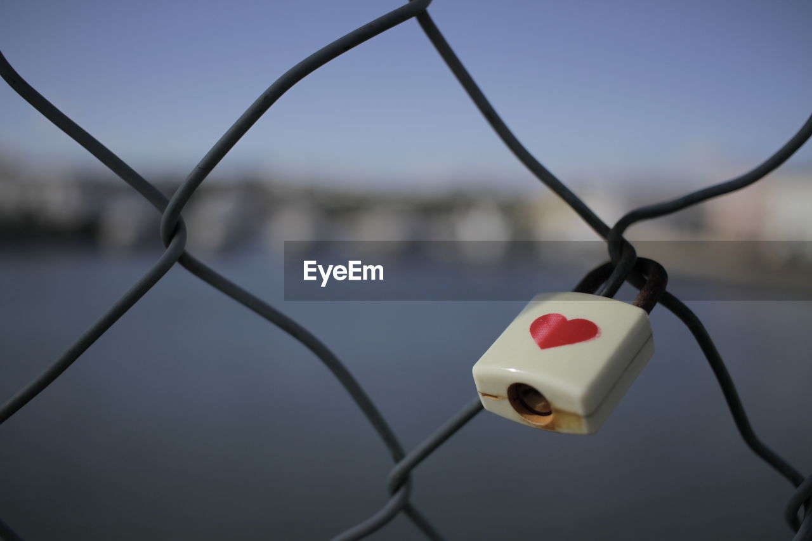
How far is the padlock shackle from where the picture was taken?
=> 0.145 m
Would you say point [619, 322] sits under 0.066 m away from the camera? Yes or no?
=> no
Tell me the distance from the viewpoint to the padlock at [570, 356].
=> 0.119 m
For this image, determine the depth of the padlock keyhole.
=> 0.125 m
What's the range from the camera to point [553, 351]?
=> 0.120 m
